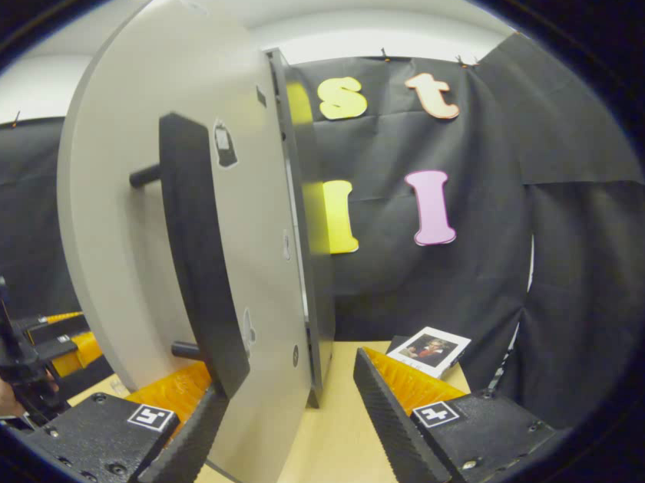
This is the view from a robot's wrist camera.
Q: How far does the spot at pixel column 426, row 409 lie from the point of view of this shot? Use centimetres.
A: ~6.6 centimetres.
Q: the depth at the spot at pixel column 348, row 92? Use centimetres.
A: ~78.5 centimetres.
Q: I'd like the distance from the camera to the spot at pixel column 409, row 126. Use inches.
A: ~29.5 inches.
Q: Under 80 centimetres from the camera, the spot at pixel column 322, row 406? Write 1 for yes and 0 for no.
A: 1
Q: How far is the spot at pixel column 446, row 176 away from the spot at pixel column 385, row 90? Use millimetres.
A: ~434 millimetres.
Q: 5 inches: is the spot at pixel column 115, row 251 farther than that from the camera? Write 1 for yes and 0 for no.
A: 0
